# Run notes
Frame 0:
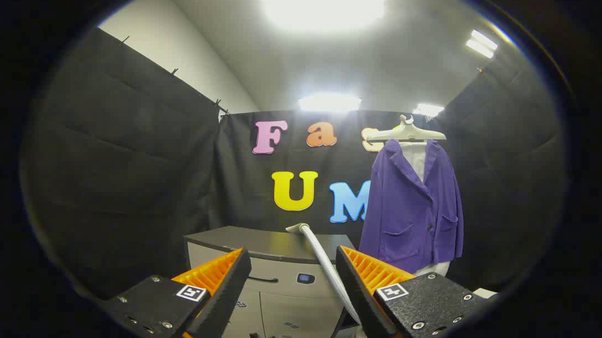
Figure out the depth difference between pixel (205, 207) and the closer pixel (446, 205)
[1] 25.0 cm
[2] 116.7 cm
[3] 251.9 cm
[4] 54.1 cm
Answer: [4] 54.1 cm
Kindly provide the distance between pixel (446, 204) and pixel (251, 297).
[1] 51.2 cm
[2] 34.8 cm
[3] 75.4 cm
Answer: [3] 75.4 cm
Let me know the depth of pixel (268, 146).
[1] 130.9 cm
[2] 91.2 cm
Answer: [1] 130.9 cm
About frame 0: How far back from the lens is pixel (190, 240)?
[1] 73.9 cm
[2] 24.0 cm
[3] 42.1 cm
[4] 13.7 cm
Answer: [3] 42.1 cm
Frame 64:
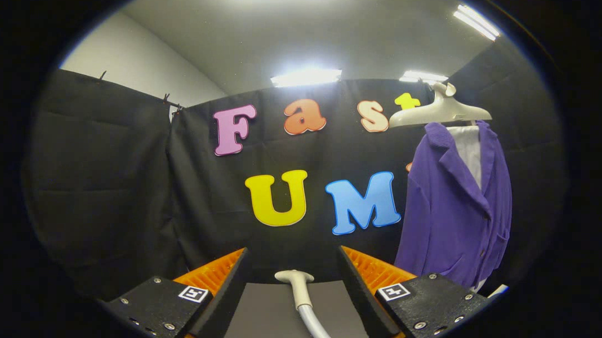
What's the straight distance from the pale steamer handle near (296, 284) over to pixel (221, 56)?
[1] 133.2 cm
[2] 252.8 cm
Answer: [2] 252.8 cm
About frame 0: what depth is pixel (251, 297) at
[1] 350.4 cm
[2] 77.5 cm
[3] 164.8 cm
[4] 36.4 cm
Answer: [4] 36.4 cm
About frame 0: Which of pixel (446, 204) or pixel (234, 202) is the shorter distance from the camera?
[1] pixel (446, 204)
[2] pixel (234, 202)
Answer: [1] pixel (446, 204)
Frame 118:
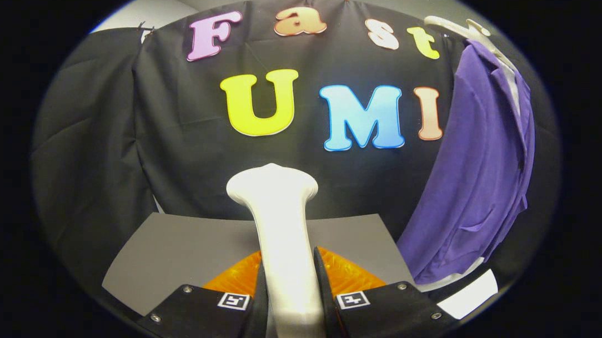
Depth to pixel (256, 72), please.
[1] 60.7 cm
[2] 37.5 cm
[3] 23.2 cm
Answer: [1] 60.7 cm
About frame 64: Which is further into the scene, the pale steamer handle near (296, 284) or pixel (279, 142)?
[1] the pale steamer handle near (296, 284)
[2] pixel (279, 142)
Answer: [2] pixel (279, 142)
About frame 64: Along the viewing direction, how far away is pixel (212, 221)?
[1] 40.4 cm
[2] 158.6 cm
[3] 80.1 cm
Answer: [3] 80.1 cm
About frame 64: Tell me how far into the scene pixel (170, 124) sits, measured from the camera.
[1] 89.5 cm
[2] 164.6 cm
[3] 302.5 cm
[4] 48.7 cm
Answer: [1] 89.5 cm
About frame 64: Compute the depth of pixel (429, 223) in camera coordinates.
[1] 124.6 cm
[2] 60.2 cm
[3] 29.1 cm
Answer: [3] 29.1 cm
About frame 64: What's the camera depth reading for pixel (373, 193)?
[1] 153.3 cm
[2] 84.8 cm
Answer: [2] 84.8 cm
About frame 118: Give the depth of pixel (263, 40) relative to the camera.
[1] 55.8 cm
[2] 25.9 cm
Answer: [1] 55.8 cm
